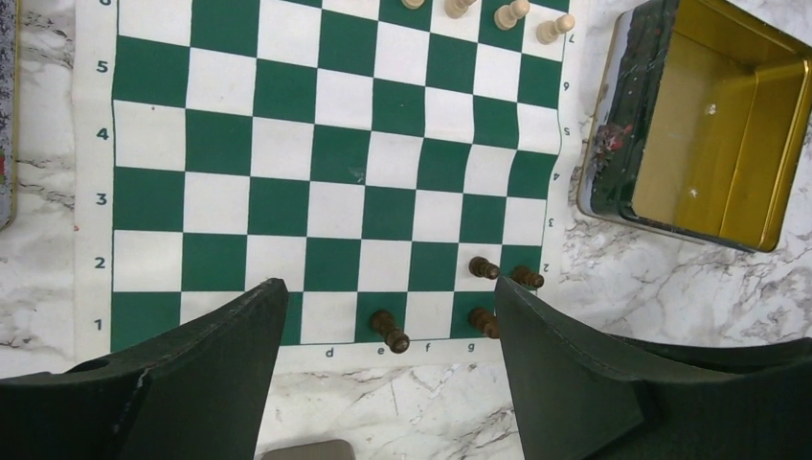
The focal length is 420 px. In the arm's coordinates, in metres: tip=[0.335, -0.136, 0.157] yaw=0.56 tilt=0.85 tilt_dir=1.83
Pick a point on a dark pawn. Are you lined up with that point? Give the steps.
Dark pawn: pixel (483, 268)
Where the gripper would land if lowered straight down: (332, 249)
Offset right in the picture ≈ 0.108 m
Offset up in the picture ≈ -0.017 m
Picture right, in the arm's axes = (cos(yaw), sin(yaw)) = (cos(0.56), sin(0.56)) = (0.847, 0.531)
Picture up, in the arm's axes = (-sin(yaw), cos(yaw)) = (-0.531, 0.847)
Move = offset right * picture right + offset up * picture up = 0.108 * (0.847, 0.531) + (-0.017) * (-0.531, 0.847) = (0.101, 0.043) m
Target = tip + move = (0.335, -0.136) + (0.101, 0.043) = (0.436, -0.093) m
Length of the move = sqrt(0.101^2 + 0.043^2) = 0.110 m
Lined up (within 0.02 m)? 0.110 >= 0.02, so no
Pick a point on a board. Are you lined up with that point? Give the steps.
Board: pixel (328, 143)
Where the gripper would land if lowered straight down: (332, 249)
Offset right in the picture ≈ -0.002 m
Offset up in the picture ≈ 0.071 m
Picture right, in the arm's axes = (cos(yaw), sin(yaw)) = (cos(0.56), sin(0.56)) = (0.847, 0.531)
Picture up, in the arm's axes = (-sin(yaw), cos(yaw)) = (-0.531, 0.847)
Move = offset right * picture right + offset up * picture up = -0.002 * (0.847, 0.531) + 0.071 * (-0.531, 0.847) = (-0.039, 0.059) m
Target = tip + move = (0.335, -0.136) + (-0.039, 0.059) = (0.296, -0.077) m
Length of the move = sqrt((-0.039)^2 + 0.059^2) = 0.071 m
Lined up (within 0.02 m)? 0.071 >= 0.02, so no
